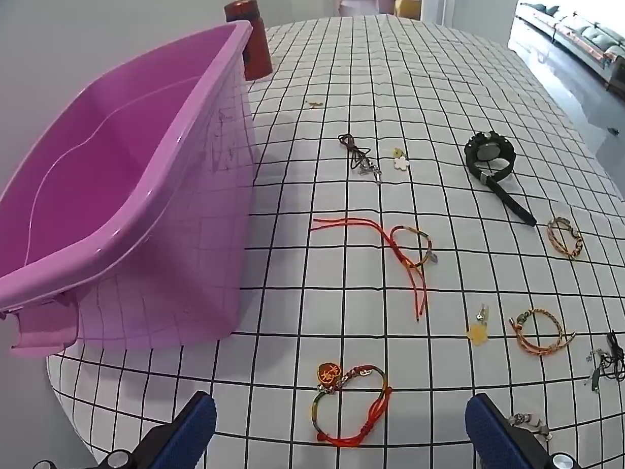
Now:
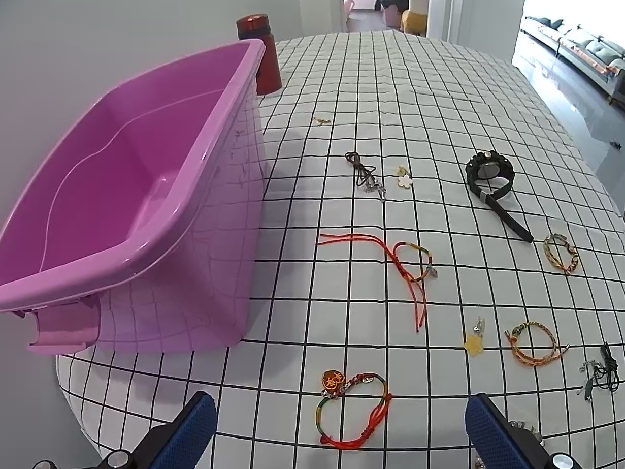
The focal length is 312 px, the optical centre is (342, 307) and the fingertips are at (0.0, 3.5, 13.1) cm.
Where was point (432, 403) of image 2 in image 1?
[434, 396]
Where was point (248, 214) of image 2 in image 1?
[236, 201]
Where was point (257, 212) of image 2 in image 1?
[246, 198]
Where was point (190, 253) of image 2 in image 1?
[173, 243]
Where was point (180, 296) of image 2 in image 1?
[165, 289]
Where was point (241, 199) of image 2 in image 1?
[229, 186]
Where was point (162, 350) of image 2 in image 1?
[151, 346]
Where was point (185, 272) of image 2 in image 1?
[168, 263]
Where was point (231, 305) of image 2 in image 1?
[220, 296]
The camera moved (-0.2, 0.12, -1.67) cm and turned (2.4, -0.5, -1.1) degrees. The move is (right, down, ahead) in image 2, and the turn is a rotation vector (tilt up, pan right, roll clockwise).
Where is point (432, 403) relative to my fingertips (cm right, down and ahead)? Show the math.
In image 1: (434, 396)
Lens distortion: small
With the camera's turn undone = (434, 396) rotated by (-2.4, 0.5, 1.1) degrees = (436, 412)
Parallax in y = 412 − 403 = 9 px, too small to triangulate
Depth ≈ 26.2 cm
Right of the camera ≈ 8.1 cm
Down from the camera ≈ 8.6 cm
From the fingertips = (right, down, depth) − fingertips = (8.1, 8.6, 26.2) − (0.0, 3.5, 13.1) = (8.1, 5.1, 13.1) cm
Between the fingers? no
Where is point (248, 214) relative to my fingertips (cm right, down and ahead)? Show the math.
In image 1: (236, 201)
Lens distortion: too large to triangulate
Depth ≈ 28.6 cm
Right of the camera ≈ -9.2 cm
Down from the camera ≈ -9.1 cm
From the fingertips = (right, down, depth) − fingertips = (-9.2, -9.1, 28.6) − (0.0, 3.5, 13.1) = (-9.2, -12.6, 15.5) cm
Between the fingers? no
